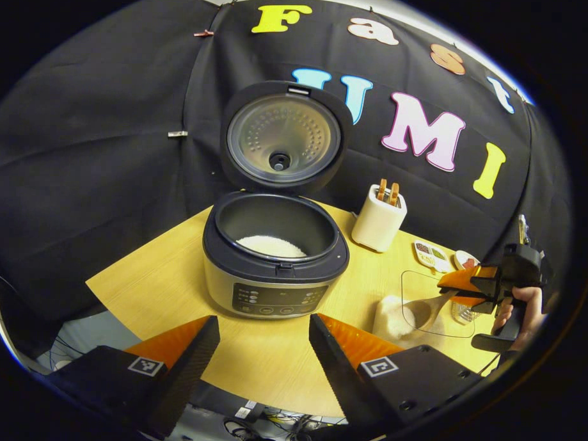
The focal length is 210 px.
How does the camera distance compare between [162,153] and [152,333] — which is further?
[162,153]

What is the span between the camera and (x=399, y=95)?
0.595 metres

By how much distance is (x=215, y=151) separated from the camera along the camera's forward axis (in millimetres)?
864

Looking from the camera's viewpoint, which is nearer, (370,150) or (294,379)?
(294,379)

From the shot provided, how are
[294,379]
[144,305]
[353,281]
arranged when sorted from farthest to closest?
[353,281] > [144,305] > [294,379]

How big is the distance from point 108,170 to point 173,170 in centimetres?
36.3

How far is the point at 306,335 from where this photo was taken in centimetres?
30.3

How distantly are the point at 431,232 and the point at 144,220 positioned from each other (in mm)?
1323

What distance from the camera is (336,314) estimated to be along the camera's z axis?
0.362 m

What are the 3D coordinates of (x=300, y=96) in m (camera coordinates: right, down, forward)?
(0.018, -0.221, 0.268)

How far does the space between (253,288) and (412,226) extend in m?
0.814

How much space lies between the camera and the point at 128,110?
467 mm

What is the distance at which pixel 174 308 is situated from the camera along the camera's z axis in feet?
0.925

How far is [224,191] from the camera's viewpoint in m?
0.941

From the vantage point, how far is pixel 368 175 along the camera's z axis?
77.4cm

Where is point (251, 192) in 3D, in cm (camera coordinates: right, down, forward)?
(-8.4, -6.5, 40.1)

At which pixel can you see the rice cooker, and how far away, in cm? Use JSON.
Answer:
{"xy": [274, 283], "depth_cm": 23.3}

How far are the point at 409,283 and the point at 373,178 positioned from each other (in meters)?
0.479
